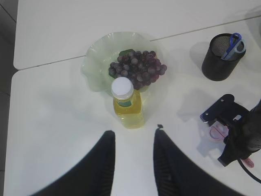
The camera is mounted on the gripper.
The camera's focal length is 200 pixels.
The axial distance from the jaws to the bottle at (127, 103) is 26.6 centimeters.
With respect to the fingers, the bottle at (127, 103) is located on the left.
